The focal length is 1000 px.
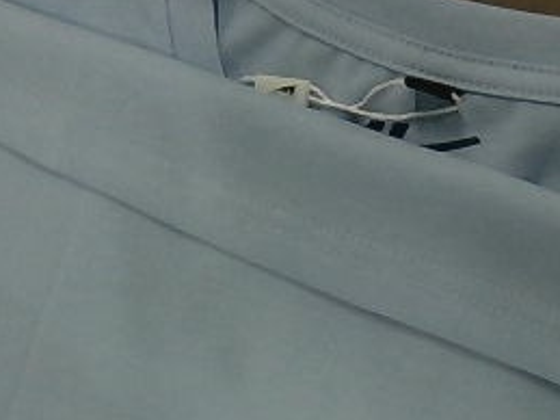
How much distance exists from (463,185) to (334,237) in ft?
0.140

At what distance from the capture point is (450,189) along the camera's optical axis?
28.3 cm

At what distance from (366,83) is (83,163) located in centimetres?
9.8

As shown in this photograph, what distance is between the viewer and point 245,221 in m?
0.311

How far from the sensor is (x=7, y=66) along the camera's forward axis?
34.3 centimetres

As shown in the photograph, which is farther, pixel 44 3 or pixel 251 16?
pixel 44 3

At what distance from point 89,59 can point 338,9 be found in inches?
3.31

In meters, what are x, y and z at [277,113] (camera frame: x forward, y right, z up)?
(0.307, 0.000, 0.029)

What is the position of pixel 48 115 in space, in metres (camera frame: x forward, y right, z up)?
(0.336, -0.075, 0.030)

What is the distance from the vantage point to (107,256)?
0.327m

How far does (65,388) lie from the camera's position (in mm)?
332

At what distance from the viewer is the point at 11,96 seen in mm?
343

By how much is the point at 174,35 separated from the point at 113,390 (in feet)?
0.376

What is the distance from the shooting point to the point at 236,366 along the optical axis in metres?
0.311

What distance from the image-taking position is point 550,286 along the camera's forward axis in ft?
0.888

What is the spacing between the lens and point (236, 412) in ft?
1.016

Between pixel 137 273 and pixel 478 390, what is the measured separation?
0.115 m

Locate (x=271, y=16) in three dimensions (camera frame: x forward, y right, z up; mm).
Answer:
(310, -2, 59)

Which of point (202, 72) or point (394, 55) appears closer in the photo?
point (394, 55)

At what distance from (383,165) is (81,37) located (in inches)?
4.34
